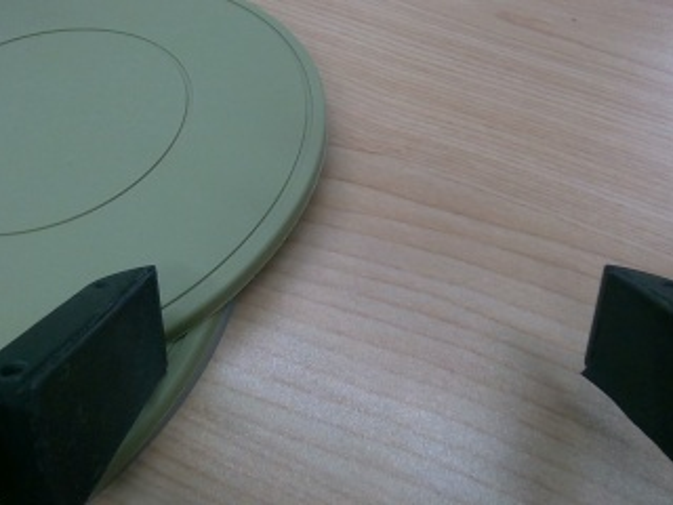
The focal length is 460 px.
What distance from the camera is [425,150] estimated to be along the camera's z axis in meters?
0.143

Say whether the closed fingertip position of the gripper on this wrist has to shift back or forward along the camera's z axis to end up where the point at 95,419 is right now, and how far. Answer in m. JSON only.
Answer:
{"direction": "back", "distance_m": 0.045}

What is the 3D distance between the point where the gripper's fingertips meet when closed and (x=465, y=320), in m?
0.025

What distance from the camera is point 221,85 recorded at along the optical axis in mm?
129

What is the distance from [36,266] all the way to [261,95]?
70 mm

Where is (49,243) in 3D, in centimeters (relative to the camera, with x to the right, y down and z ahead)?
(-6.3, -0.2, 9.9)

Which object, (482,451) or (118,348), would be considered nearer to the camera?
(118,348)

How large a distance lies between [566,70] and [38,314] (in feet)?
0.584

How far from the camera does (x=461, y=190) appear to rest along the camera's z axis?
0.443ft

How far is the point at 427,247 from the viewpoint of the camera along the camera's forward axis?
0.125 meters

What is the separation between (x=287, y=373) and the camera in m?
0.107

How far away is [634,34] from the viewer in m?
0.175

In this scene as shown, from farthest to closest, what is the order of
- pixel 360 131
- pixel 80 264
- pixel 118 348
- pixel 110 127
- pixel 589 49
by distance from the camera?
pixel 589 49, pixel 360 131, pixel 110 127, pixel 80 264, pixel 118 348

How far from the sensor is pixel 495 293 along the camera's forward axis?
0.388 feet

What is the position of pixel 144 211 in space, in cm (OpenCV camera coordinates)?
(-4.4, -0.9, 10.4)

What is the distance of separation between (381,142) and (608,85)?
3.39 inches

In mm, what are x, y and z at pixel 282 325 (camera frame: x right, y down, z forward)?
(-13, 18, 113)

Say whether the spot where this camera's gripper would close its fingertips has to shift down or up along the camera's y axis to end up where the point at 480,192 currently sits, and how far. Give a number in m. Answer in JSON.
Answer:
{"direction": "up", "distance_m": 0.026}

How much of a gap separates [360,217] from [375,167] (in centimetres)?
1.9

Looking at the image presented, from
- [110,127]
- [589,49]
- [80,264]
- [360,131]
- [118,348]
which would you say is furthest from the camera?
[589,49]

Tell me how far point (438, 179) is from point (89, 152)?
0.314ft

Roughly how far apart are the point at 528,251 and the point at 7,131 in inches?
5.61

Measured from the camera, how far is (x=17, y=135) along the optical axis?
4.64 inches

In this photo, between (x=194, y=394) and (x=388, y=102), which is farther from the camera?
(x=388, y=102)

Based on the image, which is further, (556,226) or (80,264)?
(556,226)

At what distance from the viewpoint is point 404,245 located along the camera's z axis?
0.125 m

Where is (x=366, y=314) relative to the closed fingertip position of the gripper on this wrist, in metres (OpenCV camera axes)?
(-0.001, 0.007, 0.003)
